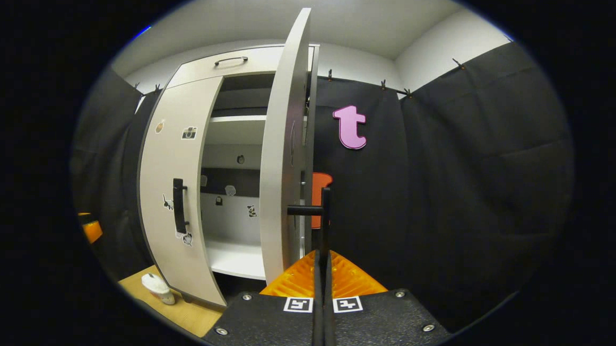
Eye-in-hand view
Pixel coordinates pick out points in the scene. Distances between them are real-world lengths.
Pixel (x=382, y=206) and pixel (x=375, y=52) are 222.8 cm apart.
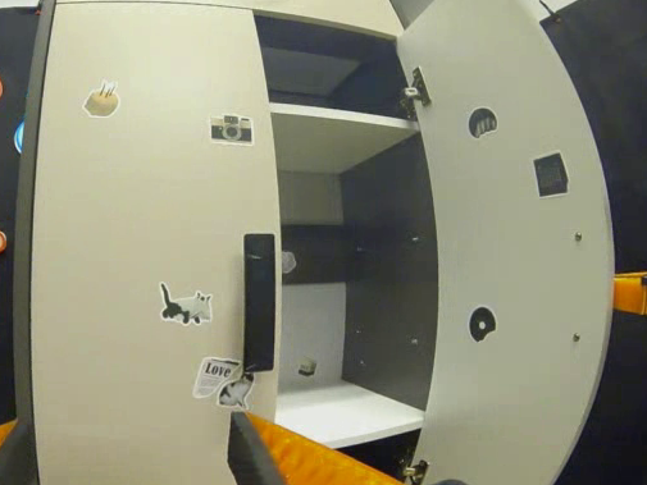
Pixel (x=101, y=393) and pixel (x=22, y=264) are 16.9 cm apart.
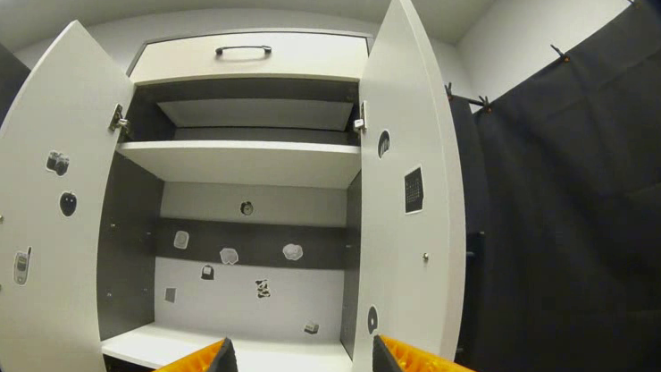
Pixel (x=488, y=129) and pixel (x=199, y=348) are 142.9 cm apart.
